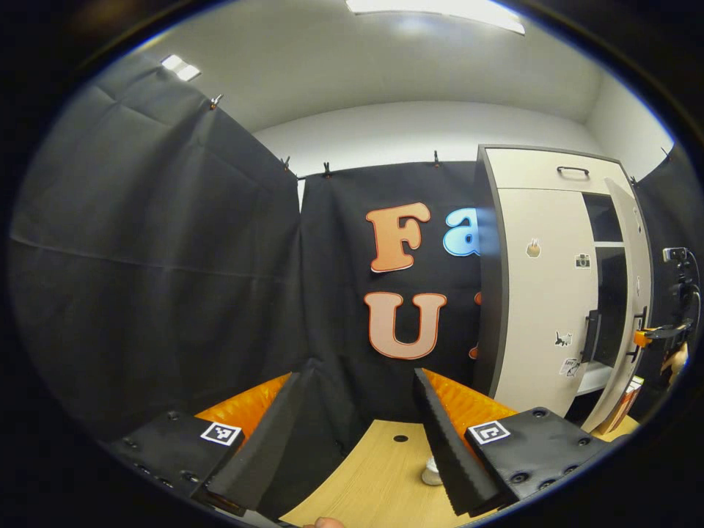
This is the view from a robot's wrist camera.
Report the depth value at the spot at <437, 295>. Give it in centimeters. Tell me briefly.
Roughly 89 centimeters.
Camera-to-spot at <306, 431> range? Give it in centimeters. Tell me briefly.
Maybe 78 centimeters.
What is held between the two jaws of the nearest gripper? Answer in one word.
Nothing
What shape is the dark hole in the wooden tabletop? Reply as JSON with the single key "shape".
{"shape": "round"}
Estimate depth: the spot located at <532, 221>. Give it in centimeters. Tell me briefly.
Approximately 43 centimeters.
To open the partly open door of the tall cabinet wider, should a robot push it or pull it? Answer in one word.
Pull
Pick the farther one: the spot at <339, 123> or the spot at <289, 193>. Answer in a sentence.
The spot at <339, 123> lies farther out.
